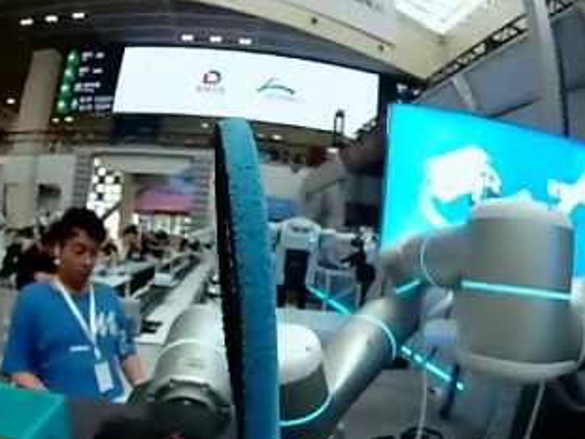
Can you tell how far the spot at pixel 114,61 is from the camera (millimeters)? ~6383 millimeters
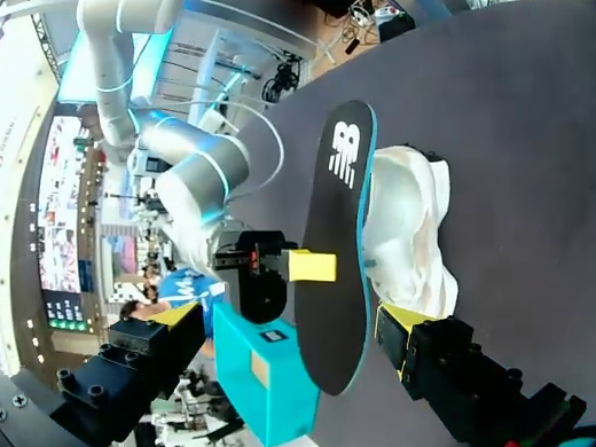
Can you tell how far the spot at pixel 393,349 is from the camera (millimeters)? ~86 millimeters
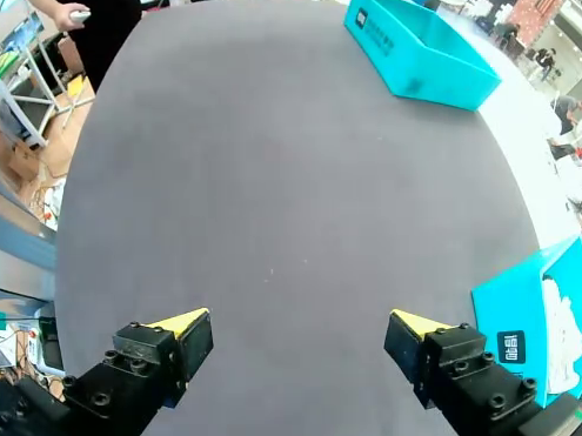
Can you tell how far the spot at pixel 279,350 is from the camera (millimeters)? ~257 millimeters
